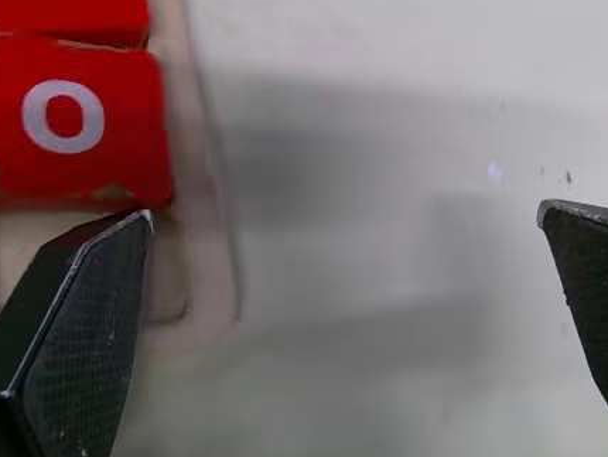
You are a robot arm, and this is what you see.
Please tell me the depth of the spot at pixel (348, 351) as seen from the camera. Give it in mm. Looks like 118 mm.
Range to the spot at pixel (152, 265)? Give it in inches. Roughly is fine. I'd estimate 4 in.
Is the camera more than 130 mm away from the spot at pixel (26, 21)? No
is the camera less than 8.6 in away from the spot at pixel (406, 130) Yes
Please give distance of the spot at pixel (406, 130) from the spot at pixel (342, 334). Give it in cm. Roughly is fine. Estimated: 6 cm.
